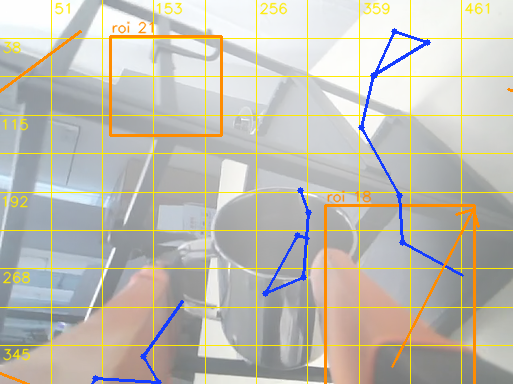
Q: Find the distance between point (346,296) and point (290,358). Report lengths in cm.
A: around 10.7 cm
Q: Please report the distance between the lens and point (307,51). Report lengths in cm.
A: around 96.7 cm
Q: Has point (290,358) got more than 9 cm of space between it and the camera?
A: yep
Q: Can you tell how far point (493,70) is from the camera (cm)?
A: around 43.5 cm
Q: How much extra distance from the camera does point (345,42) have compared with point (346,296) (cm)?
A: around 66.8 cm
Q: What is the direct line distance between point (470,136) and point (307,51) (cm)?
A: around 59.7 cm
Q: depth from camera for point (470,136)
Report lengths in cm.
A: around 44.1 cm
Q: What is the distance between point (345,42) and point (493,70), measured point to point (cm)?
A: around 36.5 cm
